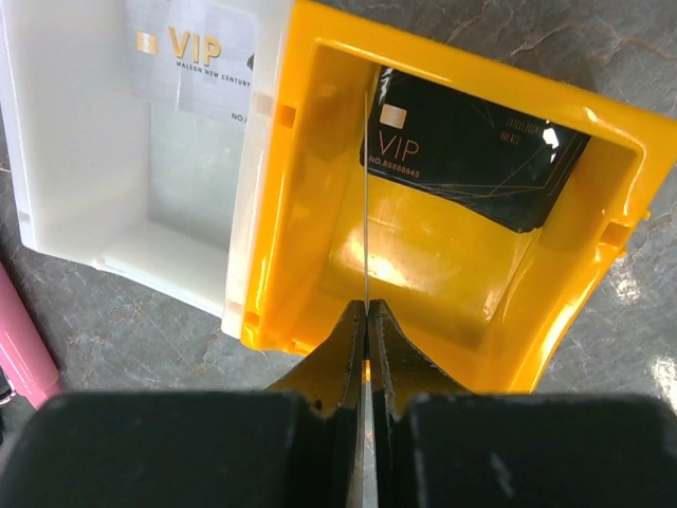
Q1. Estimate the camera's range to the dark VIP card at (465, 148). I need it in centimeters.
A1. Close to 19.5 centimeters.

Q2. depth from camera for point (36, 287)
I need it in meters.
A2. Roughly 0.380 meters from the viewpoint.

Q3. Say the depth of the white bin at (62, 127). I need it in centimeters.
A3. About 21.5 centimeters.

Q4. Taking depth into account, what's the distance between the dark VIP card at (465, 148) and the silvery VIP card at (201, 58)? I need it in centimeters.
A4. My estimate is 12.6 centimeters.

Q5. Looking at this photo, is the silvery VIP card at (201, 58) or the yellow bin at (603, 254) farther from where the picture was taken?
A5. The silvery VIP card, it's more distant.

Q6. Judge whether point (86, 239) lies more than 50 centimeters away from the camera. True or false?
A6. False

